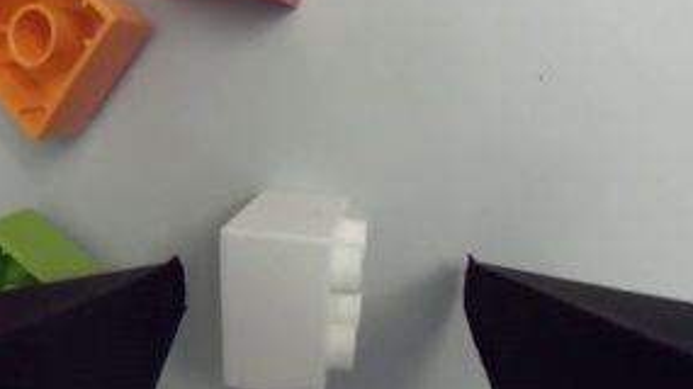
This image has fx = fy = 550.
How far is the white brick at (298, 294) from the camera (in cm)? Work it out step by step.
True size ≈ 2.5 cm
Endpoints: (220, 289), (361, 299)
Size in the image = sqrt((361 - 220)^2 + (299 - 289)^2) = 141 px
Depth = focal length * true size / size in the image = 550 * 2.5 / 141 = 9.8 cm
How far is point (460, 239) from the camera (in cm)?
11.7
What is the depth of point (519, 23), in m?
0.110
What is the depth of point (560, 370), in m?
0.068
